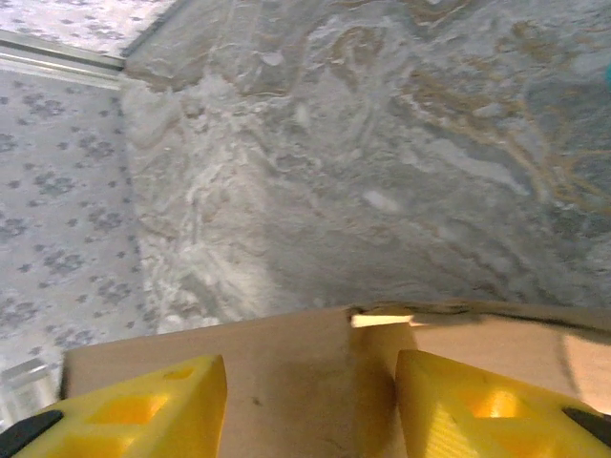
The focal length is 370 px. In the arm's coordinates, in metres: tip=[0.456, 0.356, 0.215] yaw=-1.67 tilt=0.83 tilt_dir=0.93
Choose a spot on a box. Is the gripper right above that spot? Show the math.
Box: at (310, 374)
Spot straight below the gripper: (318, 366)
Offset right in the image ~ -0.003 m
Offset up in the image ~ -0.002 m
Image right, in the arm's axes = (cos(yaw), sin(yaw)) = (cos(-1.67), sin(-1.67)) = (-0.099, -0.995)
Image up, in the arm's axes = (-sin(yaw), cos(yaw)) = (0.995, -0.099)
Move = offset right * image right + offset up * image up = -0.003 * (-0.099, -0.995) + (-0.002) * (0.995, -0.099) = (-0.002, 0.003) m
Goal = tip + move = (0.456, 0.356) + (-0.002, 0.003) = (0.454, 0.359) m
Distance to move = sqrt((-0.002)**2 + 0.003**2) = 0.004 m
Lined up (within 0.02 m)? 0.004 < 0.02, so yes
